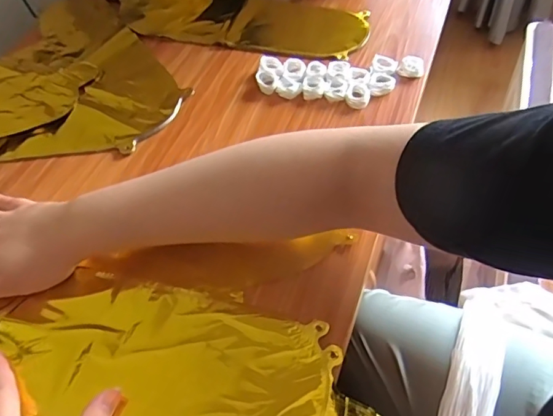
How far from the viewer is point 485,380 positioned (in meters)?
0.548

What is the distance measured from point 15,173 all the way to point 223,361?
1.048 feet

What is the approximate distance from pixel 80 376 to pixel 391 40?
52.6 centimetres

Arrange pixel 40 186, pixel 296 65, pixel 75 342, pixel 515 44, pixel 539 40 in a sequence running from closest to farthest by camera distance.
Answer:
1. pixel 75 342
2. pixel 40 186
3. pixel 296 65
4. pixel 539 40
5. pixel 515 44

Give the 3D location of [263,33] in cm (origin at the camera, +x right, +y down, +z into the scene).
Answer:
(-1.7, -23.4, 65.9)

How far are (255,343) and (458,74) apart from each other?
1.459m

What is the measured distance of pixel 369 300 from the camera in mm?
668

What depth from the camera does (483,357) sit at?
577mm

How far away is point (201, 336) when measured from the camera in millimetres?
387

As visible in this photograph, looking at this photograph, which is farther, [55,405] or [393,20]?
[393,20]

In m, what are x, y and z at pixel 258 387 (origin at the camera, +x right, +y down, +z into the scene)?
(-0.013, 0.132, 0.361)

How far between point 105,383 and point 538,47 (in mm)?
1194

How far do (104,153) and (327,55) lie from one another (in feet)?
0.980

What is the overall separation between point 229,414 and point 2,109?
44.1 centimetres

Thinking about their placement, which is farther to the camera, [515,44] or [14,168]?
[515,44]

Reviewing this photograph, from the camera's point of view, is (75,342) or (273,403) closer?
(273,403)

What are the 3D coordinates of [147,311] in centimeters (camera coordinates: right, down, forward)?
(-10.7, 8.5, 40.3)

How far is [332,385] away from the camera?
0.357 m

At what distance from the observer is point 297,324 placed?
1.283 feet

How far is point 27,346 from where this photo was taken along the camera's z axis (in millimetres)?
392

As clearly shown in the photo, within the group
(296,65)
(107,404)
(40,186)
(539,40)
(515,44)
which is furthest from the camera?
(515,44)

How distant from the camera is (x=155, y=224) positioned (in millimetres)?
405

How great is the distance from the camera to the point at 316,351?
37.4 cm
